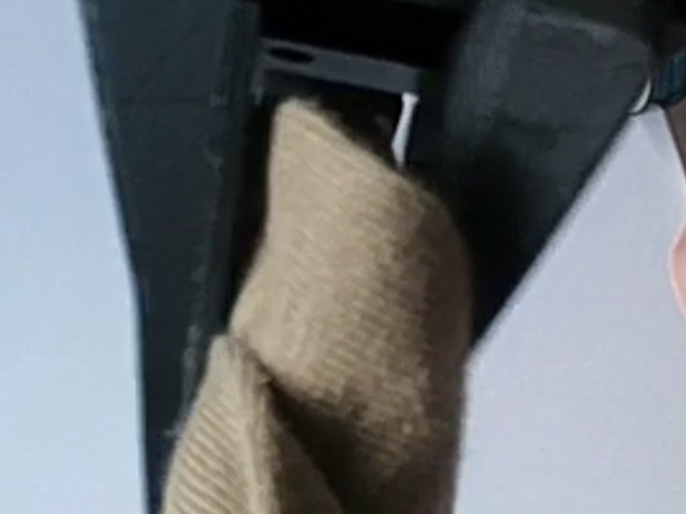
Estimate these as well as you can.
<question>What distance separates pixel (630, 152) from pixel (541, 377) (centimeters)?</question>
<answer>About 22.6 centimeters</answer>
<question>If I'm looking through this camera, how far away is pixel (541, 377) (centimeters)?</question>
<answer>About 70.7 centimeters</answer>
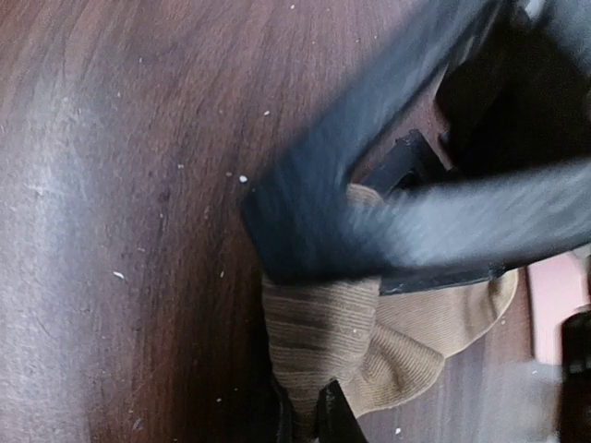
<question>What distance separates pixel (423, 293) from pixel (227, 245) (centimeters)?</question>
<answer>About 9.3 centimeters</answer>
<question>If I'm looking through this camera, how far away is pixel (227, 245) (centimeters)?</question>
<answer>About 9.5 centimeters</answer>
